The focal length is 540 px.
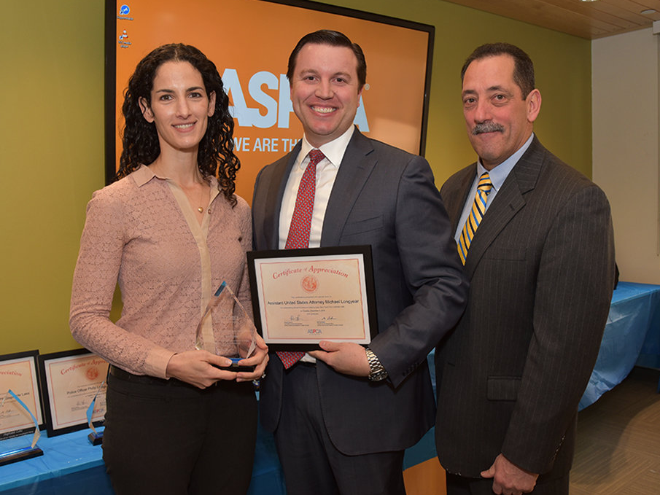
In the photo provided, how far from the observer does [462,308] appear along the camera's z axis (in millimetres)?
1409

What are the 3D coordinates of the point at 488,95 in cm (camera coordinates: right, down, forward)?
(47, -45, 160)

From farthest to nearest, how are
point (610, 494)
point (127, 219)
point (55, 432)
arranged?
point (610, 494)
point (55, 432)
point (127, 219)

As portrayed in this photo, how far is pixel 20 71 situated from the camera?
7.35 feet

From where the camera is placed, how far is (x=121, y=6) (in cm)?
230

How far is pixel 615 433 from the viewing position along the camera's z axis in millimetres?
3776

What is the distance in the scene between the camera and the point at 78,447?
2.02m

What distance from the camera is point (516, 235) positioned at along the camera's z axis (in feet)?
4.65

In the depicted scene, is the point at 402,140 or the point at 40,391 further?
the point at 402,140

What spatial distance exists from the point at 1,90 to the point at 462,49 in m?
3.06

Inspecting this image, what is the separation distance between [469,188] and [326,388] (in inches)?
31.0

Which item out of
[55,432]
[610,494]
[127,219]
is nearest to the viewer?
[127,219]

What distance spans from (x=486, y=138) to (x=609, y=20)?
379 centimetres

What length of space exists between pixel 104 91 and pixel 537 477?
2.20m

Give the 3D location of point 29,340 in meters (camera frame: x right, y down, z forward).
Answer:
(-1.30, 0.40, 2.34)

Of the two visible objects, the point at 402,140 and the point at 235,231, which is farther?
the point at 402,140

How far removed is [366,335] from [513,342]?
406 millimetres

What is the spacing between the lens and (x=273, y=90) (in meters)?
2.85

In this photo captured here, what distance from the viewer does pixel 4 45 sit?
2200 mm

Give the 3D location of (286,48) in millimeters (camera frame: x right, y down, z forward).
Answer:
(-229, -1042, 2836)

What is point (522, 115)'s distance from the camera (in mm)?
1581

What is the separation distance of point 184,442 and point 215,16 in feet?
6.56

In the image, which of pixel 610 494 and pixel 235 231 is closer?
pixel 235 231
